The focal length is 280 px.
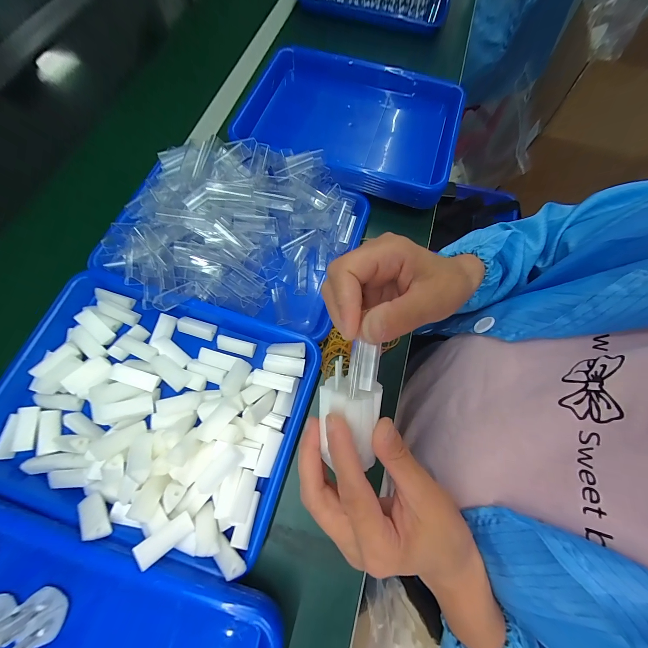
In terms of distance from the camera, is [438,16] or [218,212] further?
[438,16]

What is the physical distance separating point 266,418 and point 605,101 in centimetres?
108.5

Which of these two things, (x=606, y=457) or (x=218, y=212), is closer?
(x=606, y=457)

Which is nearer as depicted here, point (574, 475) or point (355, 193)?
point (574, 475)

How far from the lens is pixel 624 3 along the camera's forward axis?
2.331 feet

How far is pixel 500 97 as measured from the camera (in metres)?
1.164

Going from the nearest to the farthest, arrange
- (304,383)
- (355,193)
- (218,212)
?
(304,383), (218,212), (355,193)

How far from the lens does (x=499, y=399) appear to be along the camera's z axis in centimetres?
22.3

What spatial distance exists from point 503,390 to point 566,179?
3.240 feet

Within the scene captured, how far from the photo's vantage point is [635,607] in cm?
12.9

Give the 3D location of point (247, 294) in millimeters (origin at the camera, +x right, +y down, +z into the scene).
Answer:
(-100, -39, 364)

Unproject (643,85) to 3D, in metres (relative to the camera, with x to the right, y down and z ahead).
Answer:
(0.765, -0.569, 0.665)

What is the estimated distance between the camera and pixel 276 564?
28.5 cm

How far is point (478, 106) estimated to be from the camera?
118.0 centimetres

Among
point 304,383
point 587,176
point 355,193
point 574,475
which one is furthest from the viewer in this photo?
point 587,176

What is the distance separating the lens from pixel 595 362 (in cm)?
18.1

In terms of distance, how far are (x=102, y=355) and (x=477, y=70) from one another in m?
1.406

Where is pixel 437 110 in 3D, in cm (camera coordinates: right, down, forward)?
(19.9, -37.3, 48.5)

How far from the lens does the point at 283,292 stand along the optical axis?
378 millimetres

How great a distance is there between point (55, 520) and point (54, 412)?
0.112 metres

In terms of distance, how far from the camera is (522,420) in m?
0.204

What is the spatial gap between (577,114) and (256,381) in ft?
3.415

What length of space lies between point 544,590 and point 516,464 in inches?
2.65
